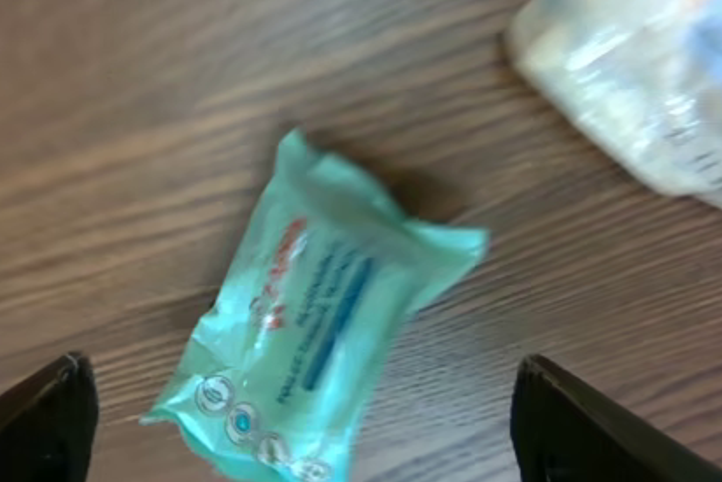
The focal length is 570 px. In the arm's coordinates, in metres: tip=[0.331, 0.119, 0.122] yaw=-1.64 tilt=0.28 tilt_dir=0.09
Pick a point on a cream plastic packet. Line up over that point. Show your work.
Cream plastic packet: at (689, 37)
Going straight down, the gripper lands at: (316, 235)
Error right in the image: about 0.107 m
Error up in the image: about 0.064 m
Image right, in the arm's axes = (cos(yaw), sin(yaw)) = (cos(-1.64), sin(-1.64)) = (-0.069, -0.998)
Image up, in the arm's axes = (-sin(yaw), cos(yaw)) = (0.998, -0.069)
Move = error right * image right + error up * image up = 0.107 * (-0.069, -0.998) + 0.064 * (0.998, -0.069) = (0.056, -0.111) m
Goal = tip + move = (0.331, 0.119) + (0.056, -0.111) = (0.387, 0.008) m
Distance to move = sqrt(0.056^2 + (-0.111)^2) = 0.124 m
Already lined up (within 0.02 m)? 0.124 >= 0.02, so no
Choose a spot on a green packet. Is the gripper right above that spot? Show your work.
Green packet: at (344, 265)
Going straight down, the gripper lands at: (316, 235)
Error right in the image: about 0.009 m
Error up in the image: about -0.009 m
Image right, in the arm's axes = (cos(yaw), sin(yaw)) = (cos(-1.64), sin(-1.64)) = (-0.069, -0.998)
Image up, in the arm's axes = (-sin(yaw), cos(yaw)) = (0.998, -0.069)
Move = error right * image right + error up * image up = 0.009 * (-0.069, -0.998) + (-0.009) * (0.998, -0.069) = (-0.010, -0.008) m
Goal = tip + move = (0.331, 0.119) + (-0.010, -0.008) = (0.321, 0.111) m
Distance to move = sqrt((-0.010)^2 + (-0.008)^2) = 0.013 m
Lined up (within 0.02 m)? 0.013 < 0.02, so yes
